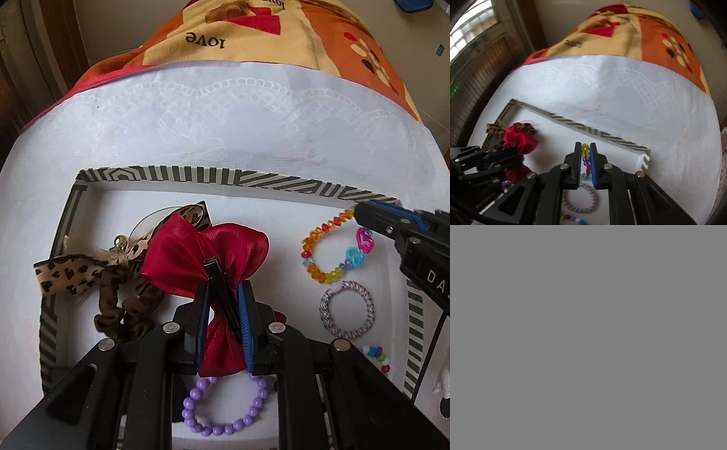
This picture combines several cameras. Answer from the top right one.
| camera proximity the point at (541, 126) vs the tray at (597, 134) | The tray at (597, 134) |
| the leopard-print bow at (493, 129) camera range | 7.0 inches |
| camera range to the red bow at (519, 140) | 5.7 inches |
